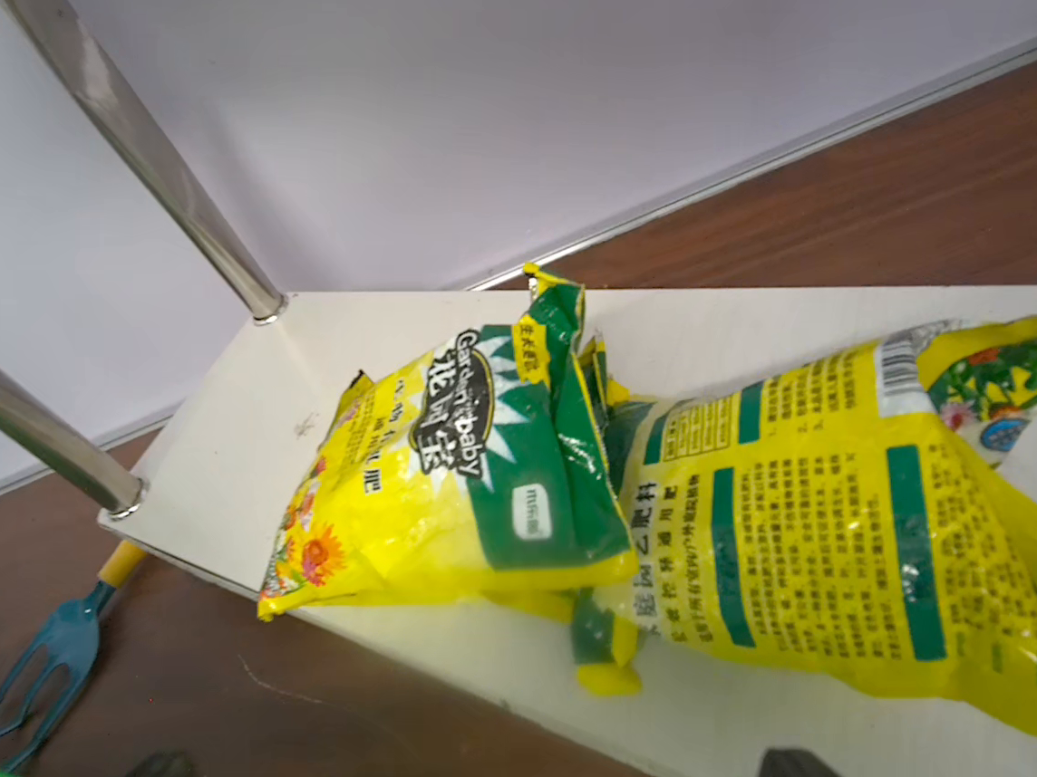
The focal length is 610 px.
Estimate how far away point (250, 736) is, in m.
0.32
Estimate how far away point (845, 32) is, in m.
0.36
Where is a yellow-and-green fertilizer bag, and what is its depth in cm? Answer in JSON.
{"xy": [843, 547], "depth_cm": 13.9}
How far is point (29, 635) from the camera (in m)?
0.47
